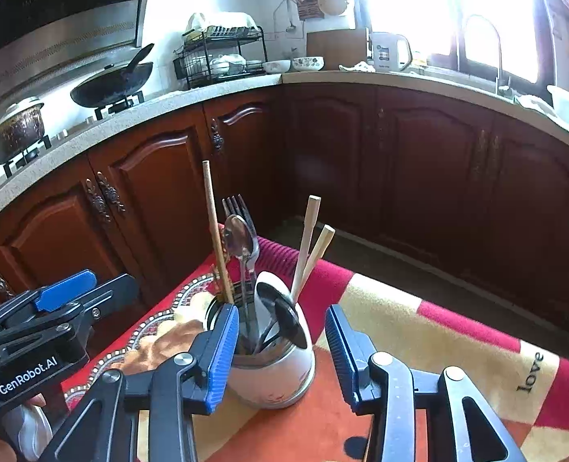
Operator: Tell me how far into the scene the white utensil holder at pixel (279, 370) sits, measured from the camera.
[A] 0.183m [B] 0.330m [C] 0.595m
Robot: [A]
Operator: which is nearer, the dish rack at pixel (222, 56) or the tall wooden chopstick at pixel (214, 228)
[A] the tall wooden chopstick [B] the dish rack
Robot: [A]
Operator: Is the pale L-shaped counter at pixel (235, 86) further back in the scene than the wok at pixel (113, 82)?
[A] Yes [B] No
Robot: [A]
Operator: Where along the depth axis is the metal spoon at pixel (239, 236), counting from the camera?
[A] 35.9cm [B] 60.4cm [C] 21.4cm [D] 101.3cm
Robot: [C]
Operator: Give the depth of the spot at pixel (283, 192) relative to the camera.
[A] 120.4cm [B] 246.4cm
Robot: [A]
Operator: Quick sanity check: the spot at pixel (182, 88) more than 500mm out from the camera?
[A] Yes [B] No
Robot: [A]
